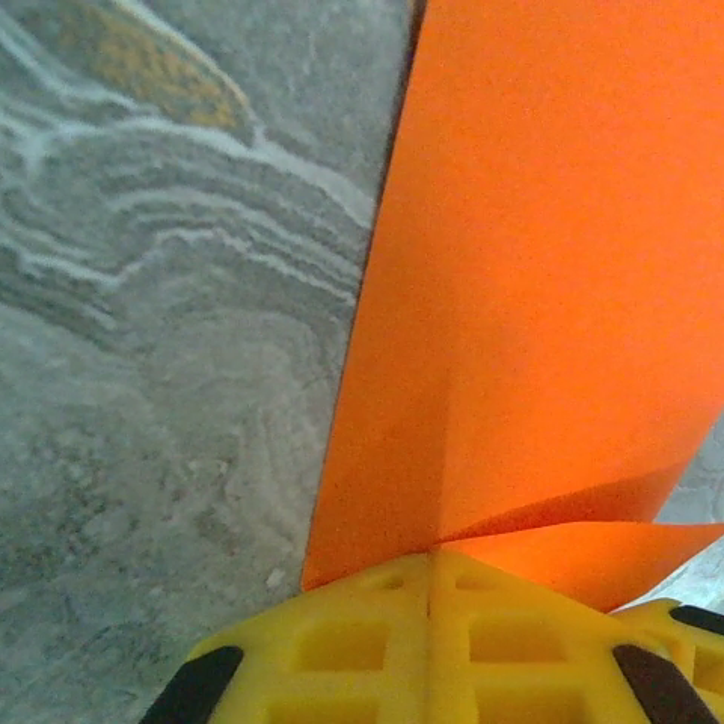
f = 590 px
Hey, is the orange sheet seen at (623, 180) within 100 millimeters of your fingertips right now?
(A) No (B) Yes
(B)
